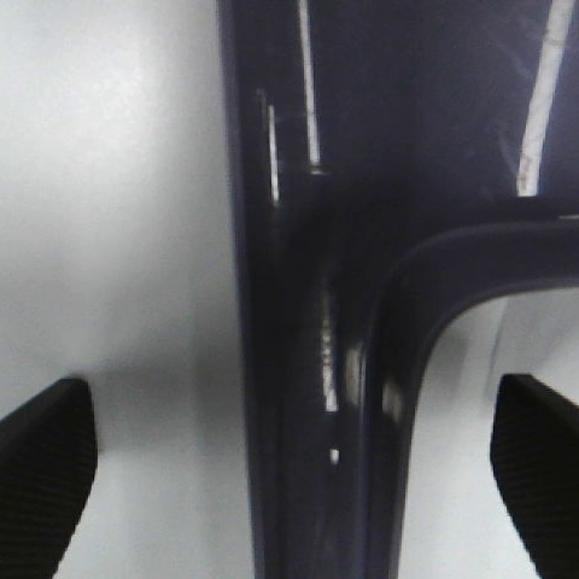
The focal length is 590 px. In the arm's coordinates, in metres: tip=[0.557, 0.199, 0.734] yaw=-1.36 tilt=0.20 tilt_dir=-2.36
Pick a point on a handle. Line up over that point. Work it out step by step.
Handle: pixel (305, 361)
Going straight down, the gripper lands at: (288, 399)
Offset right in the picture ≈ 0.004 m
Offset up in the picture ≈ 0.009 m
Picture right, in the arm's axes = (cos(yaw), sin(yaw)) = (cos(-1.36), sin(-1.36)) = (0.209, -0.978)
Picture up, in the arm's axes = (-sin(yaw), cos(yaw)) = (0.978, 0.209)
Move = offset right * picture right + offset up * picture up = 0.004 * (0.209, -0.978) + 0.009 * (0.978, 0.209) = (0.010, -0.002) m
Target = tip + move = (0.557, 0.199) + (0.010, -0.002) = (0.567, 0.197) m
Distance to move = sqrt(0.010^2 + (-0.002)^2) = 0.010 m
Lined up to begin with (within 0.02 m)? 0.010 < 0.02, so yes
